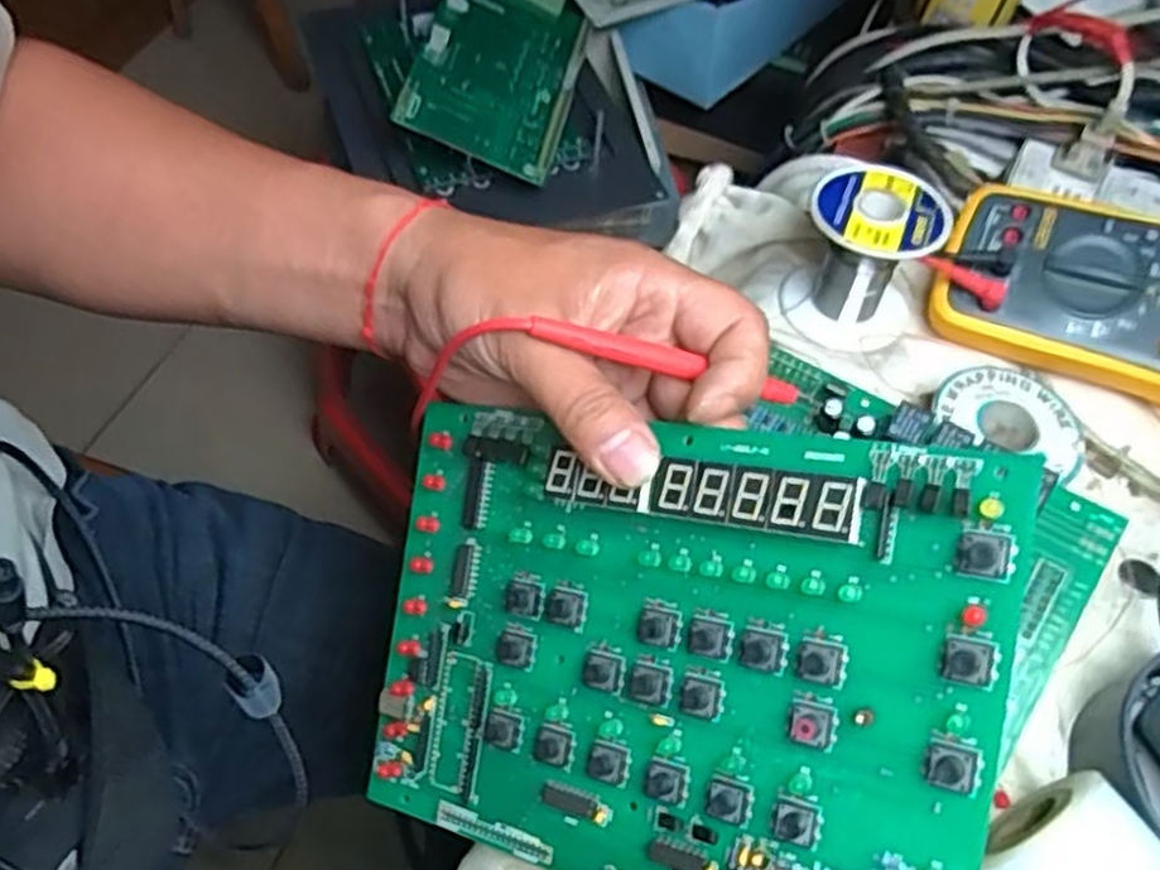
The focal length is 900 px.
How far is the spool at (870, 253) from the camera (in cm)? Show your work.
Edges: (890, 168), (831, 347)
Actual size: about 9.4 cm
Apparent size = sqrt((890 - 831)^2 + (347 - 168)^2) = 188 px
Depth = focal length * actual size / apparent size = 900 * 9.4 / 188 = 45.0 cm
